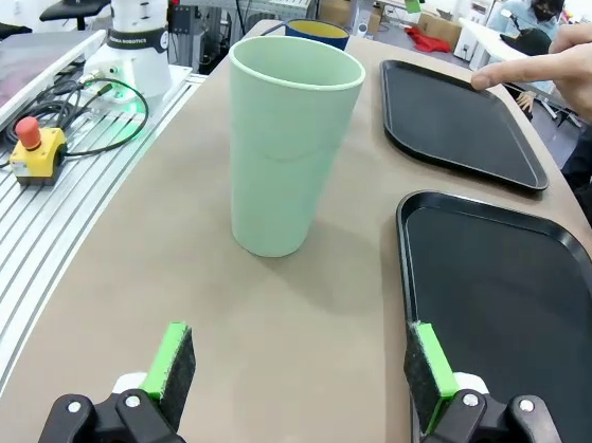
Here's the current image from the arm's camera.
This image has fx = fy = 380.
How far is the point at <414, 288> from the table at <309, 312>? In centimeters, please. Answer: 9.5 centimeters.
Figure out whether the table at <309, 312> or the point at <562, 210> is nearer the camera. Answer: The table at <309, 312>.
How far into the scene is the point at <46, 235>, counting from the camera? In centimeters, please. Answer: 45.3 centimeters.
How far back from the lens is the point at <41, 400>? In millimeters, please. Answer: 191 millimeters.
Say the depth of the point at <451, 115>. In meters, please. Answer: 0.575 meters.
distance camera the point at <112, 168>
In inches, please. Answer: 22.4 inches.
